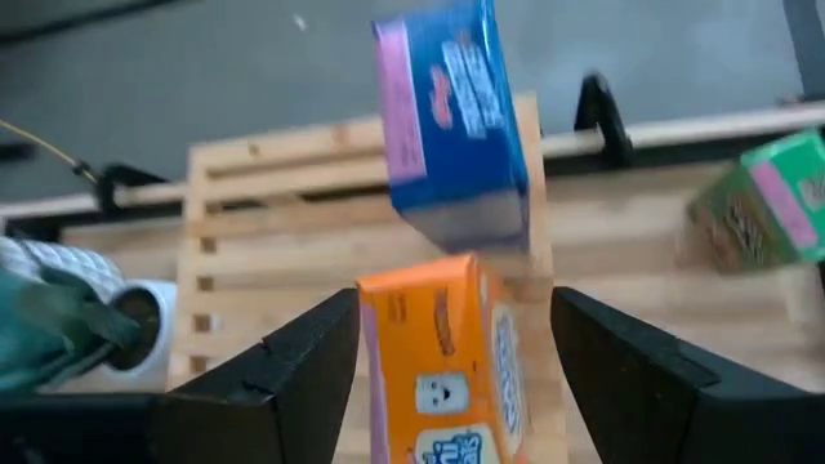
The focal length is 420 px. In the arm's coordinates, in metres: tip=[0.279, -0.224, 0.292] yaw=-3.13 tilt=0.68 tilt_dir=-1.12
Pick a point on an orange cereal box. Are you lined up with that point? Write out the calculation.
Orange cereal box: at (444, 348)
Spot straight below the gripper: (461, 303)
Error right in the picture ≈ -0.005 m
Error up in the picture ≈ -0.012 m
Picture right, in the arm's axes = (cos(yaw), sin(yaw)) = (cos(-3.13), sin(-3.13)) = (-1.000, -0.012)
Picture up, in the arm's axes = (-sin(yaw), cos(yaw)) = (0.012, -1.000)
Move = error right * picture right + error up * picture up = -0.005 * (-1.000, -0.012) + (-0.012) * (0.012, -1.000) = (0.005, 0.012) m
Goal = tip + move = (0.279, -0.224) + (0.005, 0.012) = (0.284, -0.212) m
Distance to move = sqrt(0.005^2 + 0.012^2) = 0.013 m
Lined up (within 0.02 m)? 0.013 < 0.02, so yes
